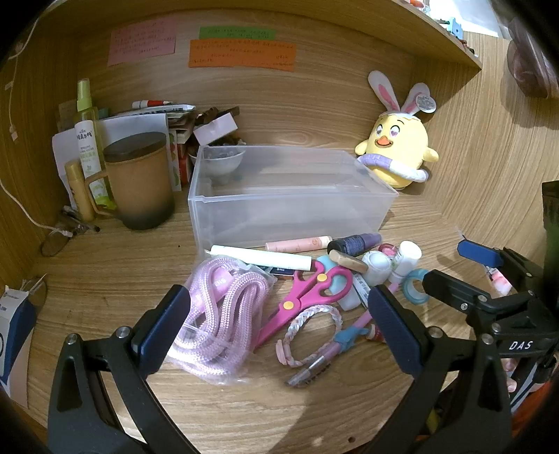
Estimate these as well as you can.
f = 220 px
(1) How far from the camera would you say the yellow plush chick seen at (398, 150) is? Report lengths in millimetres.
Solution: around 365 millimeters
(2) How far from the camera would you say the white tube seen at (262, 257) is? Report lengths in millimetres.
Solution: around 216 millimeters
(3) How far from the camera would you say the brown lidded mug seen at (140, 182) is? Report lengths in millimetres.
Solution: around 211 millimeters
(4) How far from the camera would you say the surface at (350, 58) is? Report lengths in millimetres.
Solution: around 345 millimeters
